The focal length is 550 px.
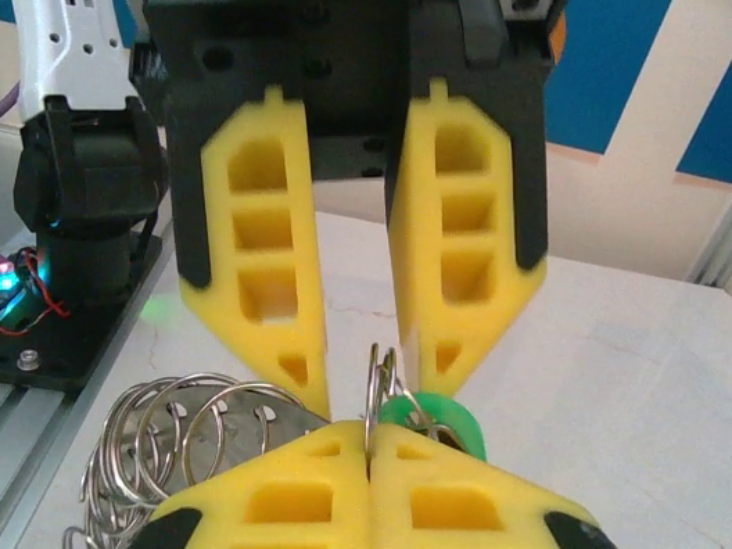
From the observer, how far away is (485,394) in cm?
43.5

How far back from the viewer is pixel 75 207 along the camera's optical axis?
0.329 meters

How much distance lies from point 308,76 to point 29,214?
30.0cm

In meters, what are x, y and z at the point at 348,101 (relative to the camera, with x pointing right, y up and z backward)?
(-0.004, 0.043, -0.133)

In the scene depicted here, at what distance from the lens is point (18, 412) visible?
319mm

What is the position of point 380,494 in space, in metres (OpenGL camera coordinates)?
(0.002, -0.027, -0.069)

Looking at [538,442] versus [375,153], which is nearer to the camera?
[375,153]

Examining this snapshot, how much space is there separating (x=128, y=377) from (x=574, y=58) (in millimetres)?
596

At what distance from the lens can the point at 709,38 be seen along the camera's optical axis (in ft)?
2.106

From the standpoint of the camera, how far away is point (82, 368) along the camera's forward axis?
34.6 cm

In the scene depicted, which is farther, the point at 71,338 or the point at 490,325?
the point at 71,338

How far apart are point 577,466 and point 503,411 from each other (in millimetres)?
63

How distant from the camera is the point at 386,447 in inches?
3.20

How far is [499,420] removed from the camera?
0.411 m

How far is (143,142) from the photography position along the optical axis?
34.6 cm

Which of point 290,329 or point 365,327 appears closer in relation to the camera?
point 290,329

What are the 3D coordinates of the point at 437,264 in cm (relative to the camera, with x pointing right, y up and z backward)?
(1.4, 0.2, -10.4)

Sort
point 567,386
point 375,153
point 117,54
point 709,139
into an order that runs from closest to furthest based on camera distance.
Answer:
point 375,153
point 117,54
point 567,386
point 709,139

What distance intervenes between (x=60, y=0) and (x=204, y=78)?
28.6 centimetres

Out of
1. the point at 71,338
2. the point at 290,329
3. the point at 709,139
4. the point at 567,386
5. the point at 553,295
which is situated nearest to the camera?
the point at 290,329

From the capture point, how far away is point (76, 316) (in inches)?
15.13

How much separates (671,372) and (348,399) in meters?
0.337

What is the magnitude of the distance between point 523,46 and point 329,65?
4.7cm
